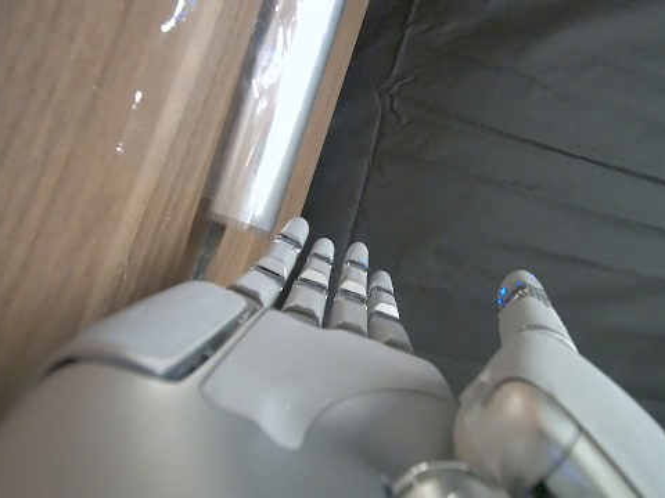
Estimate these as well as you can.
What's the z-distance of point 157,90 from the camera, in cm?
It's roughly 15.9 cm from the lens.

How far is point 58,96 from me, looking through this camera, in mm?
Somewhere near 120 mm.

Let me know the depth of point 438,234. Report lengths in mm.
The camera is 511 mm from point 438,234.

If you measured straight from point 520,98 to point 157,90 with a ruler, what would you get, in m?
That's roughly 0.587 m.

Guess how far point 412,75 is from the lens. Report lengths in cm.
Roughly 55.0 cm.

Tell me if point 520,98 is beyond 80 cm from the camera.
No.

